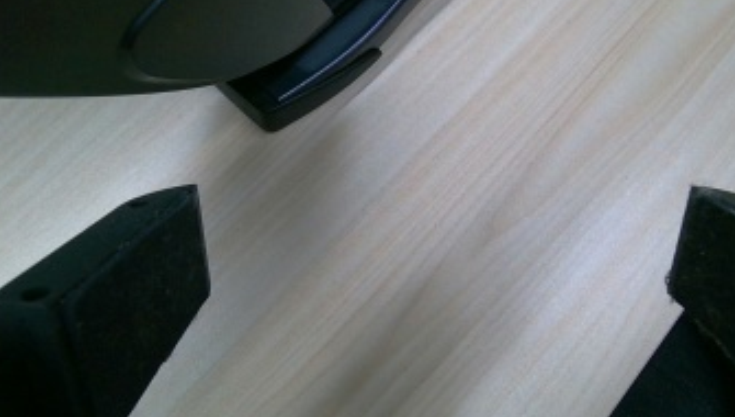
**What depth would a depth sensor at the camera report for the spot at (521, 389)? Use a full sentence.**
The camera is separated from the spot at (521, 389) by 15.4 centimeters.

**How much is the distance from the spot at (428, 139) to the spot at (611, 172)? Use a full sentence.**
Measured point to point, the spot at (428, 139) and the spot at (611, 172) are 6.9 centimeters apart.

**How far away from the viewer does the spot at (611, 172) sit? Tell me briefly.**
The depth at the spot at (611, 172) is 17.1 centimeters.

**Can you measure the spot at (444, 242) to the spot at (257, 20)? Use a full sentence.**
distance from the spot at (444, 242) to the spot at (257, 20) is roughly 9.2 centimeters

**farther from camera: the spot at (5, 40) than the spot at (591, 139)? Write 1 for yes and 0 for no.**
0

**distance from camera to the spot at (444, 242)? Use a full sentence.**
In camera coordinates, the spot at (444, 242) has a depth of 16.5 centimeters.

**Which sits closer to the camera, the spot at (257, 20) or the spot at (428, 139), in this frame? Use a full sentence.**
Checking the spot at (257, 20) against the spot at (428, 139), the one with less depth is the spot at (257, 20).

